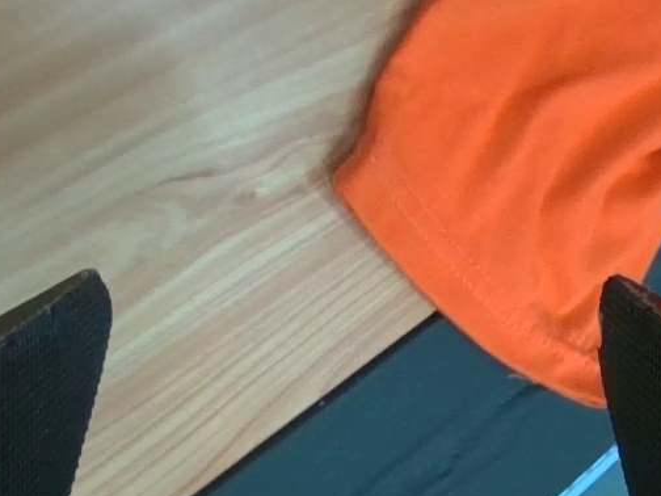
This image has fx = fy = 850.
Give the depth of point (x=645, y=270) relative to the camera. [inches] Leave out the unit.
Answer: 12.8
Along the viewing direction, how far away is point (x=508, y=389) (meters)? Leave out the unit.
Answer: 0.309
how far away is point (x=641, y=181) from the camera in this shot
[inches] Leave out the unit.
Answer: 12.0
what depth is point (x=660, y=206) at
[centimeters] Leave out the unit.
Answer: 31.1
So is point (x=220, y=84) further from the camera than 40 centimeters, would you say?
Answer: Nope
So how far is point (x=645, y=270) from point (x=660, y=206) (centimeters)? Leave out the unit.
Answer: 2.8
